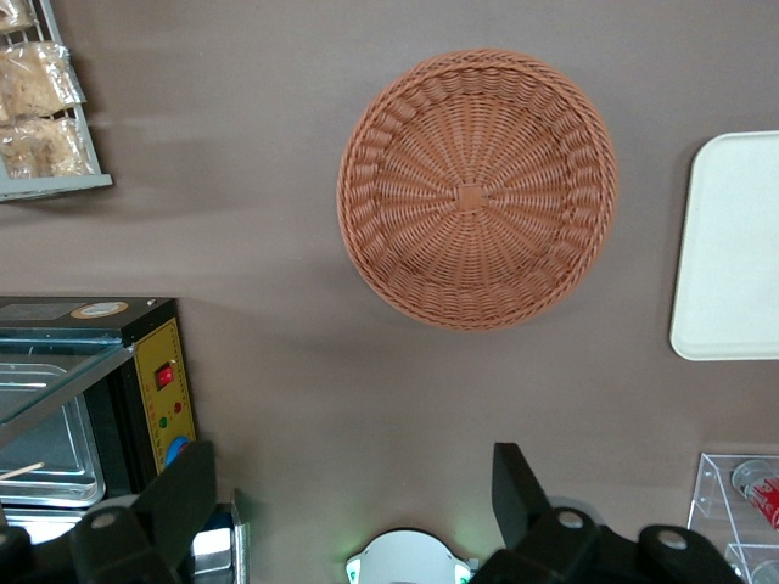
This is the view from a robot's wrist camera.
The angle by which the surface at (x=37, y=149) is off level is 28 deg.
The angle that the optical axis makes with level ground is 73 deg.
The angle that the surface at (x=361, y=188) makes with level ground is 56 deg.
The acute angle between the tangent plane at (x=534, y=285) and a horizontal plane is 52 deg.
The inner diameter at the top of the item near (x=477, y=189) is 0.274 metres.
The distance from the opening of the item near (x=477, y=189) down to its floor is 0.049 metres.
